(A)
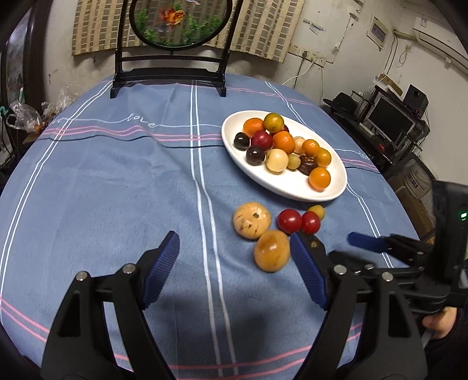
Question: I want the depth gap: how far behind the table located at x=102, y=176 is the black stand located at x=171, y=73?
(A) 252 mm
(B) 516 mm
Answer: A

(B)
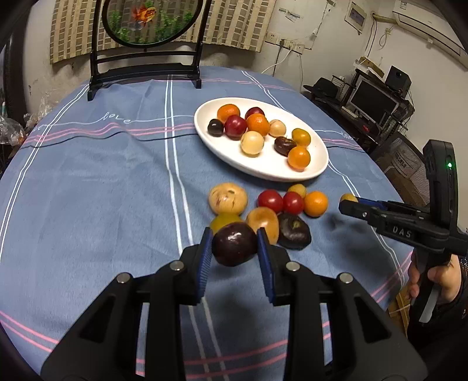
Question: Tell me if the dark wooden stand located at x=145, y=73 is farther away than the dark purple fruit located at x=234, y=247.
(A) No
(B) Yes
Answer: B

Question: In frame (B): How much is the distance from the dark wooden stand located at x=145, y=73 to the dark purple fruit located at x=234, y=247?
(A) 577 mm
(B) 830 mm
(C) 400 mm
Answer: A

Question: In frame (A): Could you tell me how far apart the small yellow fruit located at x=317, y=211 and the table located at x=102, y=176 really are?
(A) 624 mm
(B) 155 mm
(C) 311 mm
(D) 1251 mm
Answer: C

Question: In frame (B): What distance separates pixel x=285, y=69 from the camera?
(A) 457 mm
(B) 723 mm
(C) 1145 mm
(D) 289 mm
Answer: C

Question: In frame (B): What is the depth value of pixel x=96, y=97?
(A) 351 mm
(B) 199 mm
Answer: A

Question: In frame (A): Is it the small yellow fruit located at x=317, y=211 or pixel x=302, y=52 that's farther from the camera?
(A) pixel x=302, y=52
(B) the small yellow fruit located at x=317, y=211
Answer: A

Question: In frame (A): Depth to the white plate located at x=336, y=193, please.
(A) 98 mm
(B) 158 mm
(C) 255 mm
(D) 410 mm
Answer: C

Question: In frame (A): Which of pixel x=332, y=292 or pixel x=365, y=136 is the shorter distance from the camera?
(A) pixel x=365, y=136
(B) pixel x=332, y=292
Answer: B

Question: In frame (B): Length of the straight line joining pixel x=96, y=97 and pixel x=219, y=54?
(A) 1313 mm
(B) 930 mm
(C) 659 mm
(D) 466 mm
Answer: B

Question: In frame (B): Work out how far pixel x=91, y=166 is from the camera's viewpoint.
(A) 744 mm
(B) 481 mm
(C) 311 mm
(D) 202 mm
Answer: D

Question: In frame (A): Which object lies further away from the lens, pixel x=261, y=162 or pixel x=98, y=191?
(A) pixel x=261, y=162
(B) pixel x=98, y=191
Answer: A

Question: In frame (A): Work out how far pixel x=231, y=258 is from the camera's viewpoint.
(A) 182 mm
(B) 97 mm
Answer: A

